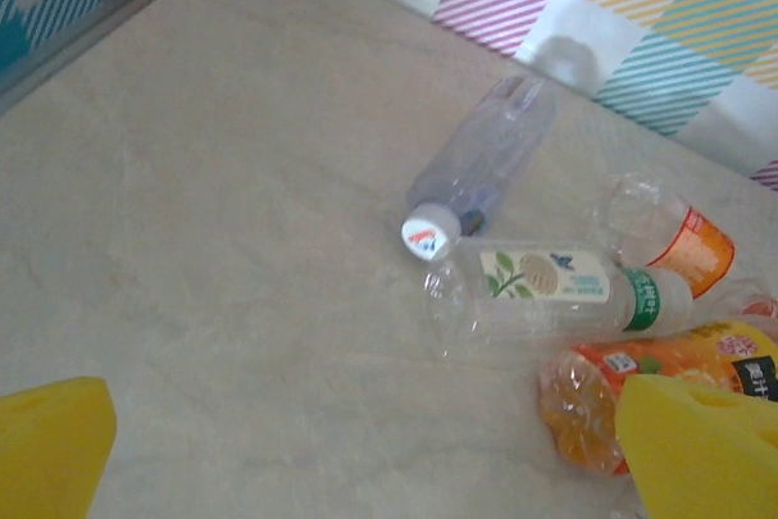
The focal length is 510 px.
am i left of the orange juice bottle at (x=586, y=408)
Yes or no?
Yes.

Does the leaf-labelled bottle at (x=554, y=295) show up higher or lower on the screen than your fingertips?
In the picture, the leaf-labelled bottle at (x=554, y=295) appears higher than the fingertips.

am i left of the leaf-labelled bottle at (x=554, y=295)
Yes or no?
Yes.

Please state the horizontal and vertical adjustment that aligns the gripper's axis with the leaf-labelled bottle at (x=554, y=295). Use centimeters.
Shift 10.0 centimeters to the right and 8.0 centimeters down.

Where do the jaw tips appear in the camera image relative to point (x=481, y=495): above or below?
The jaw tips appear above point (x=481, y=495) in the camera image.

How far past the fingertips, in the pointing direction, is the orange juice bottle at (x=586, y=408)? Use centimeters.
It's 11.4 centimeters.

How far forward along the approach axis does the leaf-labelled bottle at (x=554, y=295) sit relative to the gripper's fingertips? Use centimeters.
14.7 centimeters.

